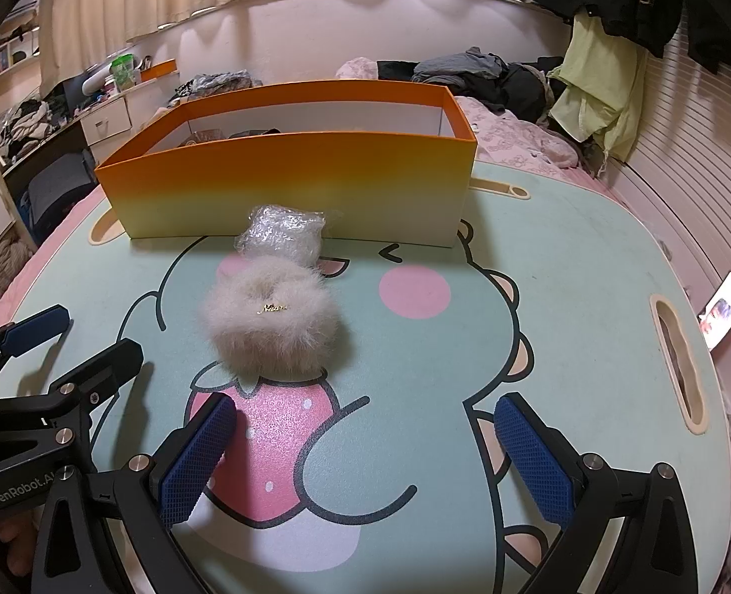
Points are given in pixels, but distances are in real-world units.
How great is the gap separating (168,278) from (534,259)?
0.731 ft

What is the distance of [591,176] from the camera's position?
0.758m

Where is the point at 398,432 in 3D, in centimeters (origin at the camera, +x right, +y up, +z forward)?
(1.2, -5.0, 10.6)

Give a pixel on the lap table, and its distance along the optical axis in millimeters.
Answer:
(566,283), 158 millimeters

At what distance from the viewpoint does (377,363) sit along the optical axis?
0.126 metres

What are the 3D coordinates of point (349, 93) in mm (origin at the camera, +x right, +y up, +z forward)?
(-12, 163, 207)

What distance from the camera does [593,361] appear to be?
12.3 cm

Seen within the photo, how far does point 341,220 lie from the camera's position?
16.4 centimetres

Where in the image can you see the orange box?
(284, 183)

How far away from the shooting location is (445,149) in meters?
0.124

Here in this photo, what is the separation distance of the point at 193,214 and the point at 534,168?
589 millimetres

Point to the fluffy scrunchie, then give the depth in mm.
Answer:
(270, 318), 108 mm

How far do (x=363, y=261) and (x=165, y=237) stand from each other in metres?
0.146

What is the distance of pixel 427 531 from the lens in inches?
3.21

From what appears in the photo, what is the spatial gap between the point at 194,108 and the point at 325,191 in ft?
0.657

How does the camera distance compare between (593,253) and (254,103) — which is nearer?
(593,253)

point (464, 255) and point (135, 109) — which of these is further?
point (135, 109)

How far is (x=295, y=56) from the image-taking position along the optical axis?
40.75 inches

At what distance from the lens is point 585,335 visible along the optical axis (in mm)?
134
